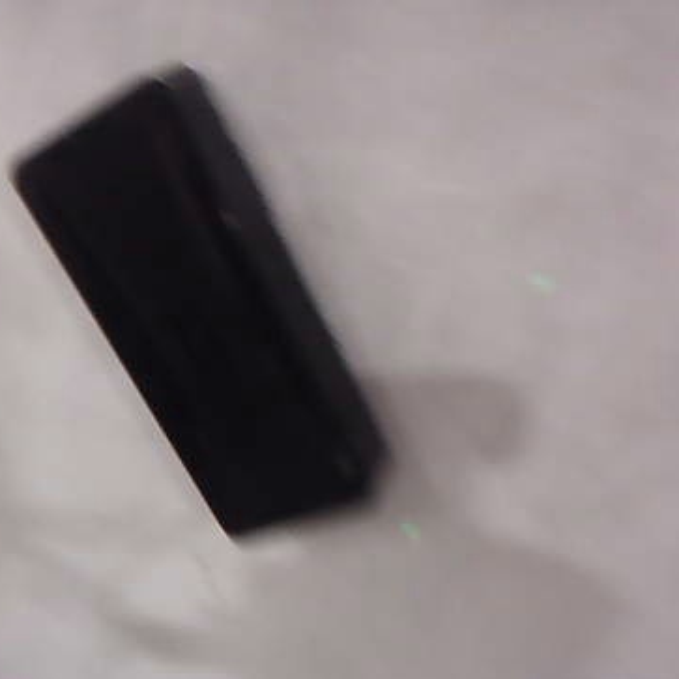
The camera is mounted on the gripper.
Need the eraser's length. 5.0 inches
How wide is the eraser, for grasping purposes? 2.2 inches
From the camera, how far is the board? 8.1 inches
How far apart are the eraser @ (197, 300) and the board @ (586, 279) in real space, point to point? 3.8 inches
